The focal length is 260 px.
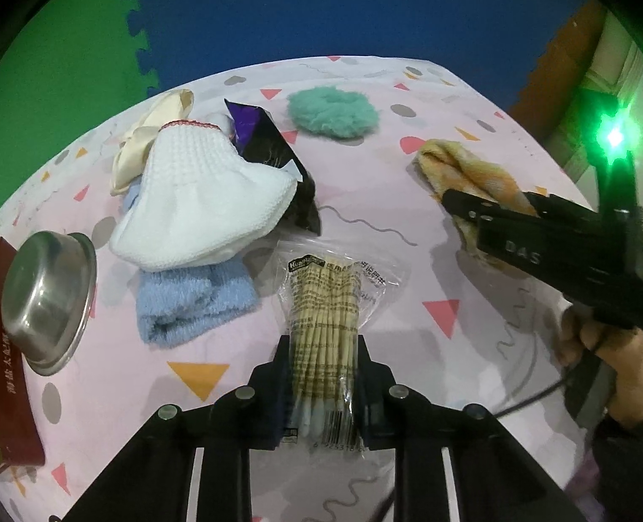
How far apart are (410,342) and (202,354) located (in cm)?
11.5

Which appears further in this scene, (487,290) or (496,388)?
(487,290)

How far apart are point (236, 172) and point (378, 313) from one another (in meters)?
0.108

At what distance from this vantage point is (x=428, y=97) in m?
0.296

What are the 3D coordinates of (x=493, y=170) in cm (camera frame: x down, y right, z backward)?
(-6.8, 12.5, -15.2)

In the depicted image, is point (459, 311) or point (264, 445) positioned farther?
point (459, 311)

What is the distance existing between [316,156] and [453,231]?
12.4cm

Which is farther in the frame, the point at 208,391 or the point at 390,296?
the point at 390,296

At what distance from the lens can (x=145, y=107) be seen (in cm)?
25.3

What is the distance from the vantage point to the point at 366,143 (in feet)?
0.712

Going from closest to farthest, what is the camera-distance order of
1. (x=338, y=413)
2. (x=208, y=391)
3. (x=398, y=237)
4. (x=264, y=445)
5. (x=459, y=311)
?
(x=264, y=445), (x=338, y=413), (x=208, y=391), (x=459, y=311), (x=398, y=237)

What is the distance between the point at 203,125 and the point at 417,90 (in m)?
0.325

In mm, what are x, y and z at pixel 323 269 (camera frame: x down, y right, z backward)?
(4, 1, -132)

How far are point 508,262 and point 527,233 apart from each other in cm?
2.0

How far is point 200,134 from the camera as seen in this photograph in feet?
0.383

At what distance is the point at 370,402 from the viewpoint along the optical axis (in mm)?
75

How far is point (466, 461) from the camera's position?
0.049 metres

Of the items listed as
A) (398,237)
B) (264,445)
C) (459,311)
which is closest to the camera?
(264,445)

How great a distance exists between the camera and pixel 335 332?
0.112 m

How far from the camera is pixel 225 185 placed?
115 mm

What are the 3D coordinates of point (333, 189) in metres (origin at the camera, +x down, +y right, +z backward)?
(-0.052, 0.009, -0.185)

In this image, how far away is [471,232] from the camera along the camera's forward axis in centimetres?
16.0

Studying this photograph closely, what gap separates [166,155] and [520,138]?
455 mm
